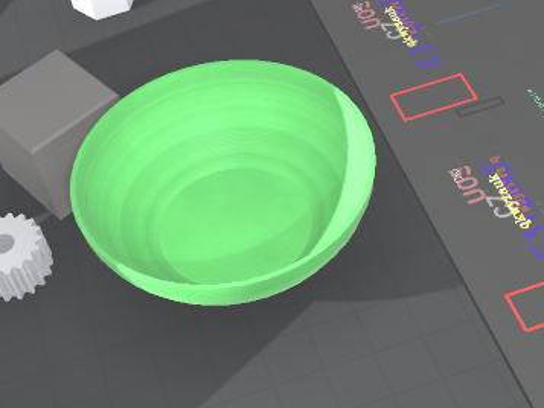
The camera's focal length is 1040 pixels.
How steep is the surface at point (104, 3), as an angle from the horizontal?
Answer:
90°
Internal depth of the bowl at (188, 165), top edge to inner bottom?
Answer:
3.9 cm
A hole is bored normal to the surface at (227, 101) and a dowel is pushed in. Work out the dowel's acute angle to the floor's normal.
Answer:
59°
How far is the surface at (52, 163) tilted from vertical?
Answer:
0°
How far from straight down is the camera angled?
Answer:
41°
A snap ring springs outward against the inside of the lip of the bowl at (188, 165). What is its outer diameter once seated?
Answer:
11.9 cm
